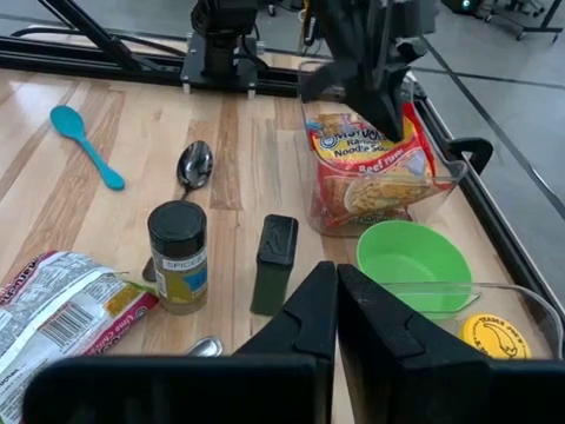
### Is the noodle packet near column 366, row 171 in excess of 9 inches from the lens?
yes

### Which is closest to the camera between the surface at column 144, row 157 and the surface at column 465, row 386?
the surface at column 465, row 386

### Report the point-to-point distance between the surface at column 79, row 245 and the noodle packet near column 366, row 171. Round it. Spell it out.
twelve inches

